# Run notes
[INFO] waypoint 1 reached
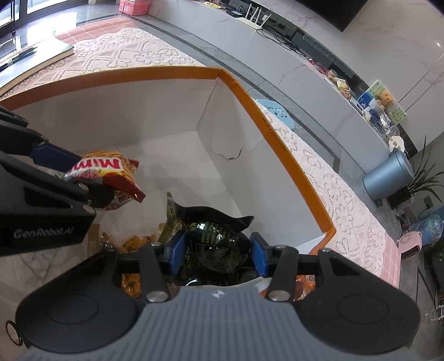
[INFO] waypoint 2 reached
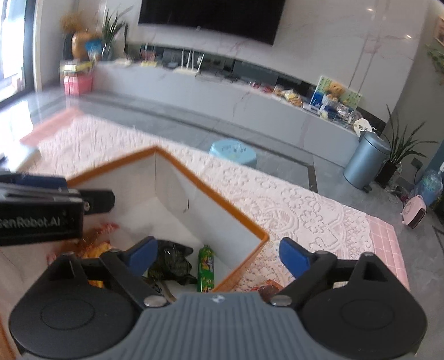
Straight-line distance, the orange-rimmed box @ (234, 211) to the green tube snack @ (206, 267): 95 mm.
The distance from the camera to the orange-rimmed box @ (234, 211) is 247 mm.
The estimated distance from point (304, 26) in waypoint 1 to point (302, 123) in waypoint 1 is 819 mm.
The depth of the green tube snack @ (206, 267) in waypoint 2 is 275 mm.
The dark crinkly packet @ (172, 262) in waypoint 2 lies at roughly 262 mm from the camera.
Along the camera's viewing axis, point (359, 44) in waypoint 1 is 990 mm out.
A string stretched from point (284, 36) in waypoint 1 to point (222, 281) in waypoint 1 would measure 1804 mm.
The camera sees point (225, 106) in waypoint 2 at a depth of 1579 mm.
